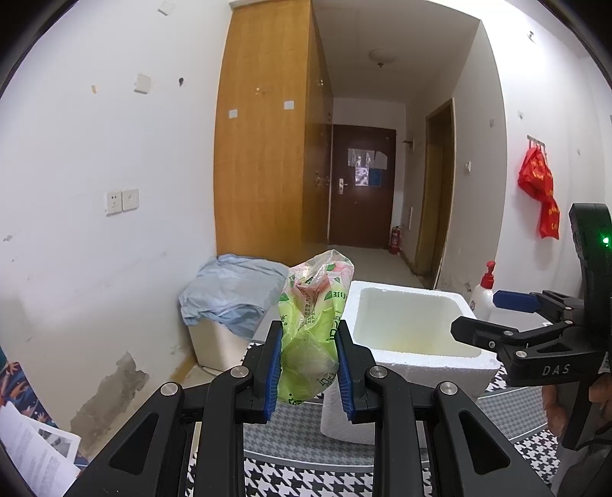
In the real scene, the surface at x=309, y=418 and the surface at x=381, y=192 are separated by 375.9 centimetres, point to point.
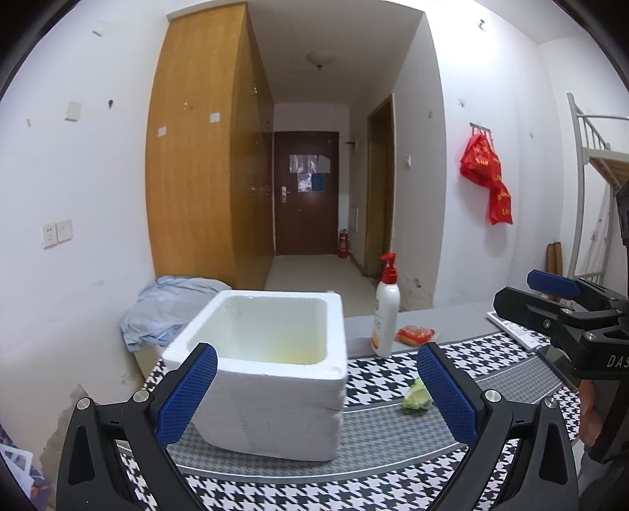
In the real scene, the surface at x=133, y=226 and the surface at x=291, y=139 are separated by 300.6 centimetres, point to point.
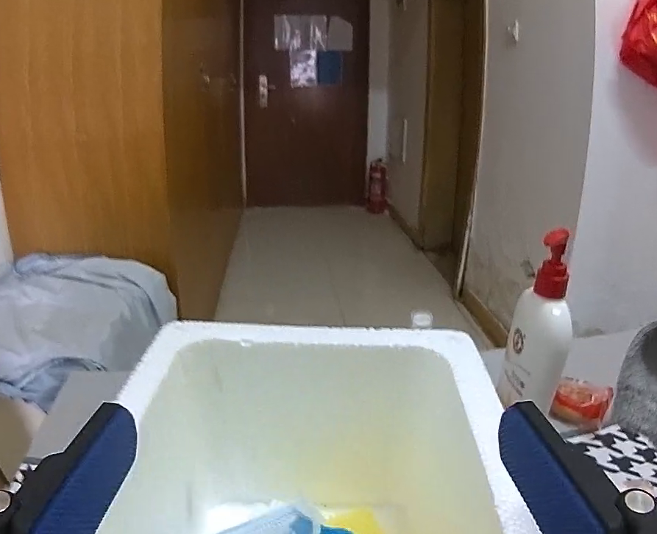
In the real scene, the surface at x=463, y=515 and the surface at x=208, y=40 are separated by 209.7 centimetres, point to point.
